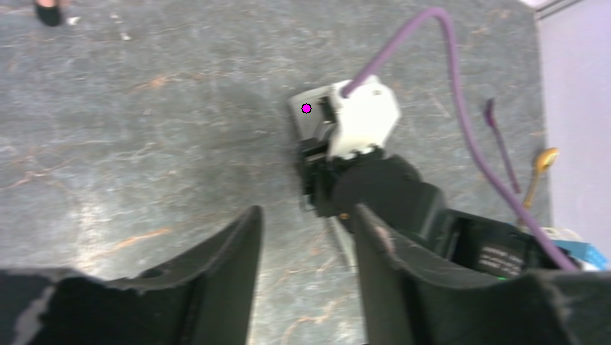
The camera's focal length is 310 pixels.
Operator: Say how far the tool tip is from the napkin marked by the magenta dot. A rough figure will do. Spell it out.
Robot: twenty-eight centimetres
